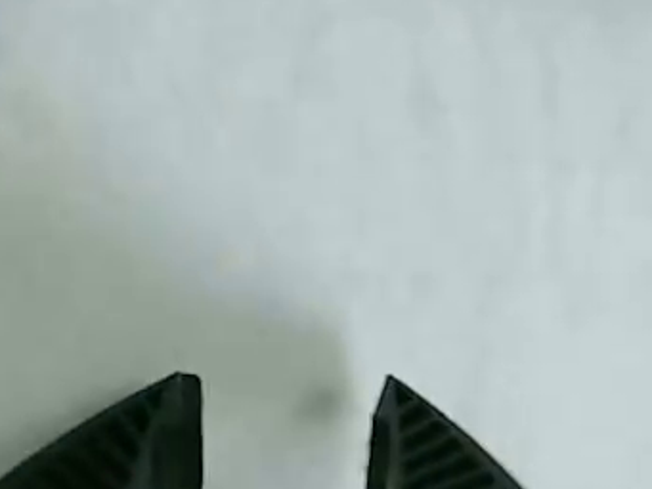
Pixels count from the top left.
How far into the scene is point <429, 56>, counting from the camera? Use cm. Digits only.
13.4
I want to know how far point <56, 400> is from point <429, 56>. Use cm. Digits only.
7.6
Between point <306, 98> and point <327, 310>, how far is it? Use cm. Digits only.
3.2
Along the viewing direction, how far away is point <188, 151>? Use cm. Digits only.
12.7
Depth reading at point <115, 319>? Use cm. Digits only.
12.6
